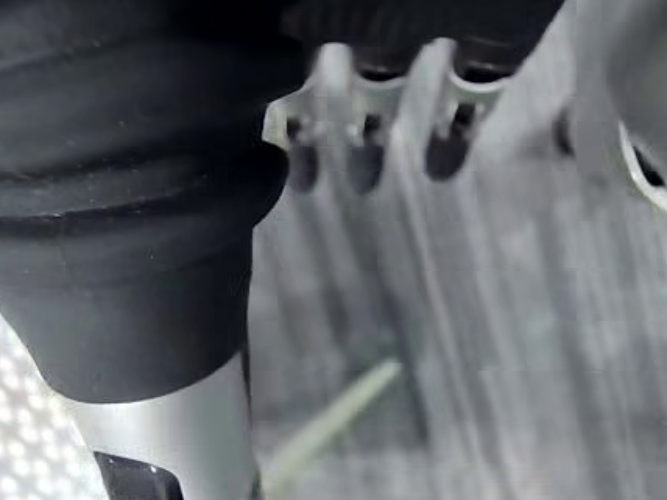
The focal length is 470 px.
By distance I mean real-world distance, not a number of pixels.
Judging from the image, how far is pixel (x=663, y=38) from pixel (x=544, y=189)? -> 44.9 cm
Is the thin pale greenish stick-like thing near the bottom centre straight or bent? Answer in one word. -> Straight
From this vantage point, how far off is pixel (x=663, y=38)? -> 12.9 cm
Compute the norm of the vector from the spot at (x=332, y=421) to pixel (x=610, y=245). -> 37.4 cm
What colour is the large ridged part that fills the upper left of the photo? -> It is black.
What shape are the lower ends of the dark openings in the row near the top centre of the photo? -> Rounded, like ovals
